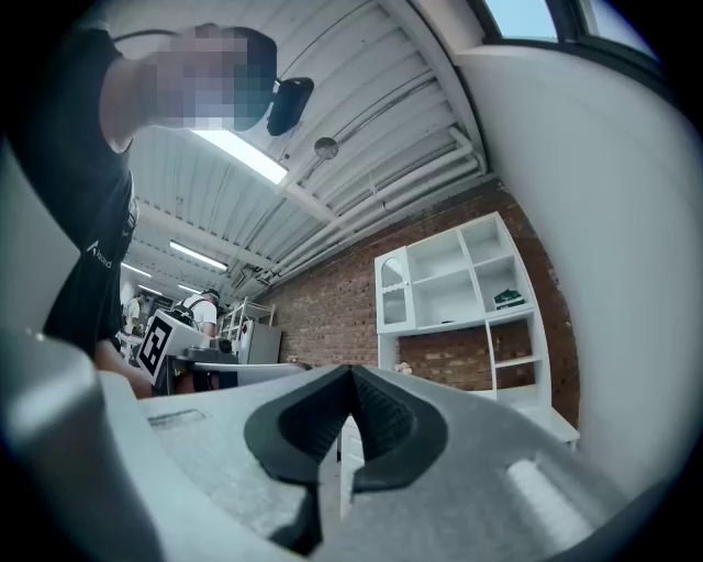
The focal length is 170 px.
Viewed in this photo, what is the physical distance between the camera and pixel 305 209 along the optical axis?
202.8 centimetres

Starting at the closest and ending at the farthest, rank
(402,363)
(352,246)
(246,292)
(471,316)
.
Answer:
(471,316) → (402,363) → (352,246) → (246,292)

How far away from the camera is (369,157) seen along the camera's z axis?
1.59 m

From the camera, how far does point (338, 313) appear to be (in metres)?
2.07

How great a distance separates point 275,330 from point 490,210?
341.6 centimetres

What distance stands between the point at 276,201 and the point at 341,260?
50.40 inches

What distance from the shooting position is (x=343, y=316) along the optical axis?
200.5 cm

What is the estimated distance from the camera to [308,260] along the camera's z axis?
2.72 metres

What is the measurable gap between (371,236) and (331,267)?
79.5 cm

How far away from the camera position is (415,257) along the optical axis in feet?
4.65

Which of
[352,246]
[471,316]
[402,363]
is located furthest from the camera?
[352,246]

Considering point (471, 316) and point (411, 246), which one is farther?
point (411, 246)

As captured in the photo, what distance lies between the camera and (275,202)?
6.999 feet

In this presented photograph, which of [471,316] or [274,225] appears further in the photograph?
[274,225]

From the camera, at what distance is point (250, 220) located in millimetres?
2444

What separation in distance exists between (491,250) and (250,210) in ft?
10.03

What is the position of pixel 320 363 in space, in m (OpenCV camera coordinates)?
(-0.417, 1.047, 1.960)

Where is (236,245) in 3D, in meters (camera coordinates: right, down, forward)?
(-2.414, -0.748, 3.005)

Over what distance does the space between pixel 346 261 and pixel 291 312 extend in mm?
1429

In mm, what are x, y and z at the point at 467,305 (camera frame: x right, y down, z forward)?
(831, 178, 1067)

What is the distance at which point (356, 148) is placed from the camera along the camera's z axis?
1.51 metres

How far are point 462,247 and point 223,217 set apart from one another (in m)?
3.40

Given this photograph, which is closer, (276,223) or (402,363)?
(402,363)
